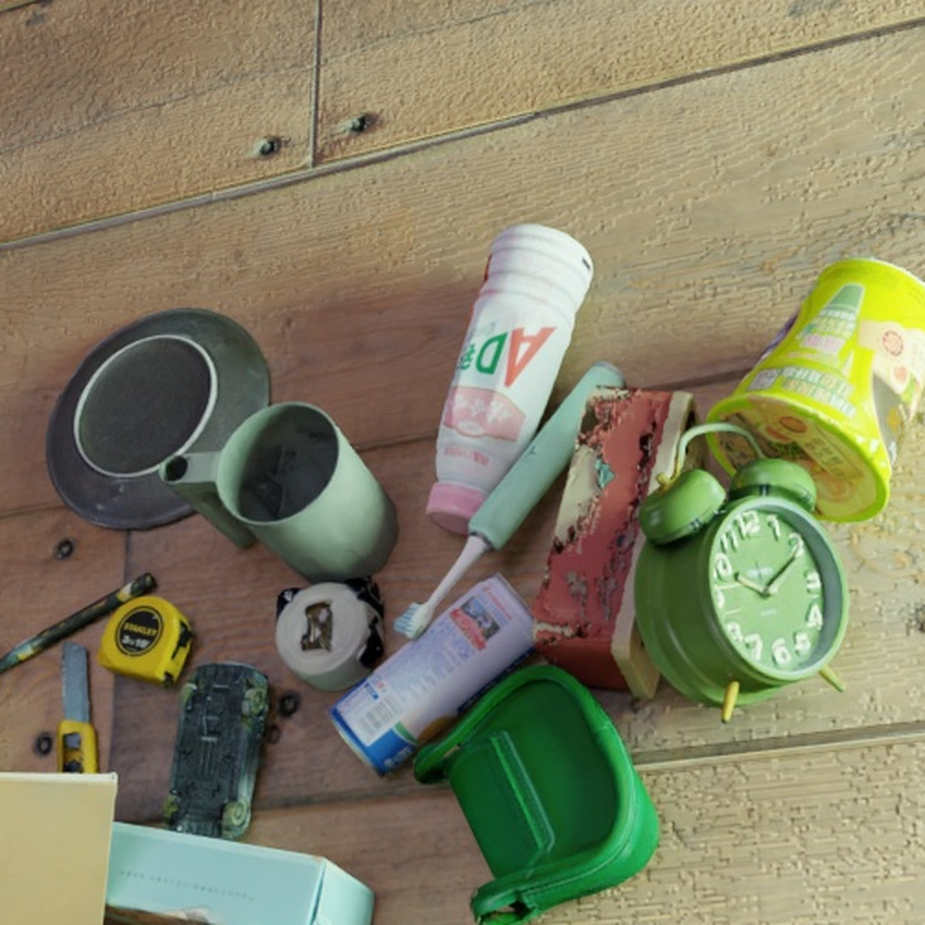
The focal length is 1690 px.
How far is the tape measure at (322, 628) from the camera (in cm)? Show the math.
Edges: (329, 581), (329, 692)
True size parallel to the image plane ≈ 7.0 cm
Apparent size = 692 - 581 = 111 px
Depth = focal length * true size / apparent size = 1690 * 7.0 / 111 = 106.6 cm
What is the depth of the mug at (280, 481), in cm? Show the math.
Edges: (231, 434), (373, 574)
True size parallel to the image plane ≈ 12.6 cm
Apparent size = sqrt((373 - 231)^2 + (574 - 434)^2) = 199 px
Depth = focal length * true size / apparent size = 1690 * 12.6 / 199 = 107.0 cm
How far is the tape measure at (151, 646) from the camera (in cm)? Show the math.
Edges: (103, 629), (191, 651)
True size parallel to the image plane ≈ 5.9 cm
Apparent size = sqrt((191 - 103)^2 + (651 - 629)^2) = 91 px
Depth = focal length * true size / apparent size = 1690 * 5.9 / 91 = 109.6 cm
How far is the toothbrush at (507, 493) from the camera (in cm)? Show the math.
Edges: (616, 367), (406, 638)
True size parallel to the image plane ≈ 20.9 cm
Apparent size = sqrt((616 - 406)^2 + (638 - 367)^2) = 343 px
Depth = focal length * true size / apparent size = 1690 * 20.9 / 343 = 103.0 cm
